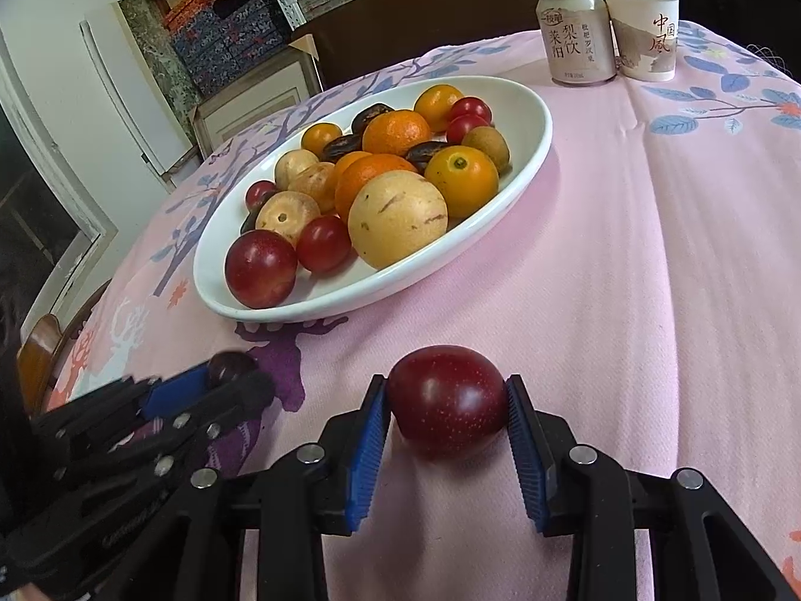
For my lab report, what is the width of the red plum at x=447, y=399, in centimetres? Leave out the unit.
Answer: 3.5
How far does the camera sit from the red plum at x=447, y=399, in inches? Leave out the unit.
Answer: 4.0
